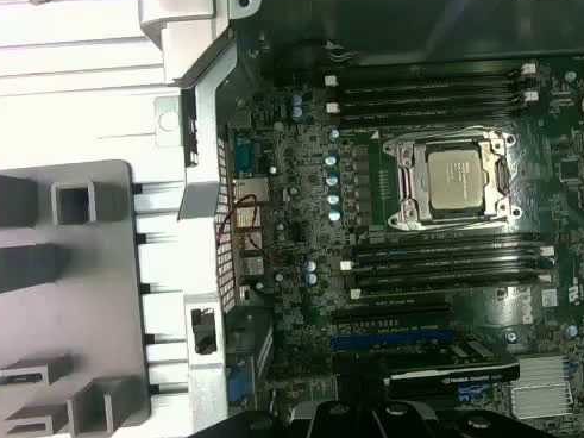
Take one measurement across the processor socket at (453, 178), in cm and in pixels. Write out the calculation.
Actual span ~ 8.5 cm
Endpoints: (397, 183), (509, 175)
Span in the image = sqrt((509 - 397)**2 + (183 - 175)**2) = 112 px
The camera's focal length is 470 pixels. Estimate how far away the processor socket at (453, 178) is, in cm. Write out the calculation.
Depth = focal length * actual span / span in the image = 470 * 8.5 / 112 = 35.7 cm
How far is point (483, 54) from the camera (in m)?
0.35
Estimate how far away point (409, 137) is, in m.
0.36
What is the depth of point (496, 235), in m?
0.35
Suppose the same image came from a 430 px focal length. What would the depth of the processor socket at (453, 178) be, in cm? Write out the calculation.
Depth = focal length * actual span / span in the image = 430 * 8.5 / 112 = 32.6 cm
